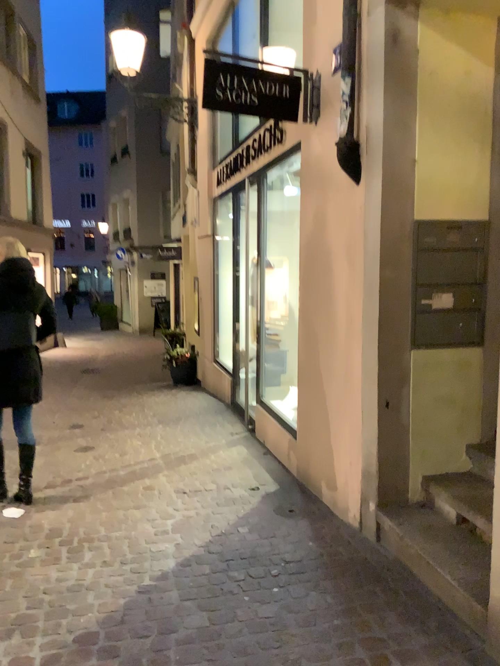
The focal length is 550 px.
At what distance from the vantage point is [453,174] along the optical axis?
2.82 m

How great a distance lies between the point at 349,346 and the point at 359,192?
877 millimetres

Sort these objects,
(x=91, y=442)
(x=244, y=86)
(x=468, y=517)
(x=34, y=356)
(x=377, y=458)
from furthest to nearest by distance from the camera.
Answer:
(x=91, y=442) > (x=34, y=356) > (x=244, y=86) > (x=377, y=458) > (x=468, y=517)

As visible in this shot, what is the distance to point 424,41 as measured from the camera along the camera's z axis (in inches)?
107

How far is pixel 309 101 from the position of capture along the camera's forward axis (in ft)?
11.5

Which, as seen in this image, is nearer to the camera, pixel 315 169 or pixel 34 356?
pixel 315 169

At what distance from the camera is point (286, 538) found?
3.05 metres

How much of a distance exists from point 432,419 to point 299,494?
1.18 metres

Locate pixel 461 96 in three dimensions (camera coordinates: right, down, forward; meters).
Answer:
(1.07, -1.16, 2.79)

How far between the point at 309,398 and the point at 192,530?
3.58 feet

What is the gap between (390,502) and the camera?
2961 mm

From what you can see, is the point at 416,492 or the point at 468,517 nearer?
the point at 468,517

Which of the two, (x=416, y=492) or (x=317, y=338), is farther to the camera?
(x=317, y=338)

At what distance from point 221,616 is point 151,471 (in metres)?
2.04

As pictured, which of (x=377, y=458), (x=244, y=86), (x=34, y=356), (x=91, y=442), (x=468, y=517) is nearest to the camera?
(x=468, y=517)

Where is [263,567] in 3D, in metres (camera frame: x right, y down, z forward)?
(0.07, 1.19, 2.73)

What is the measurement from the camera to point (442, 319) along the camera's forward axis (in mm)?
2898

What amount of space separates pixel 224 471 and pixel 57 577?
1.73 m

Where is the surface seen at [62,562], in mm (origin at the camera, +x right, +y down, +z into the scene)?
(-959, 1217, 2842)

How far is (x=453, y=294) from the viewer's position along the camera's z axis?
2.89 metres

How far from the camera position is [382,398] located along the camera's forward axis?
9.54 feet

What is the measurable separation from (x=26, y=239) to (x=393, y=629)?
3.15m

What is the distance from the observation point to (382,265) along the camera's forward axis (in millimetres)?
2834
